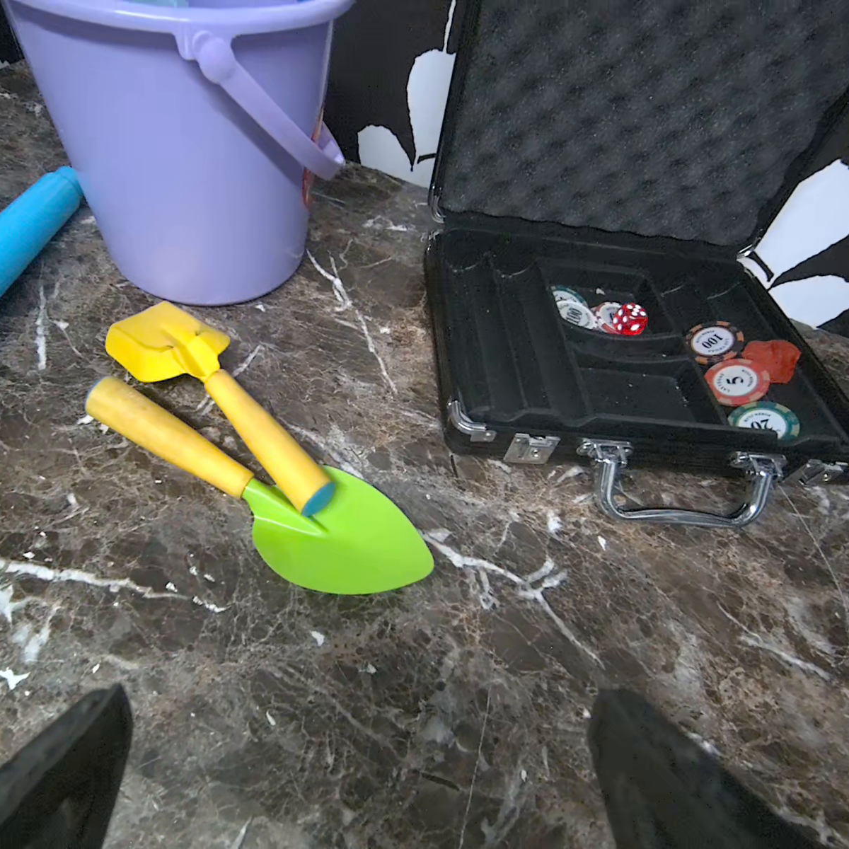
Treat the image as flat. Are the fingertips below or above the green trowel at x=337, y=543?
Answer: below
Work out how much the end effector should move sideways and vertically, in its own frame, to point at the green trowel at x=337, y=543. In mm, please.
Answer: left: 12 / down: 81
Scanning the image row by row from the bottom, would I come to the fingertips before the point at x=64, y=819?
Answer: no
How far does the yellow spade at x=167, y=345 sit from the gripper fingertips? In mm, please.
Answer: 262
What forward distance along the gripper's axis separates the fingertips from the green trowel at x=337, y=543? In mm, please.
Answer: 151
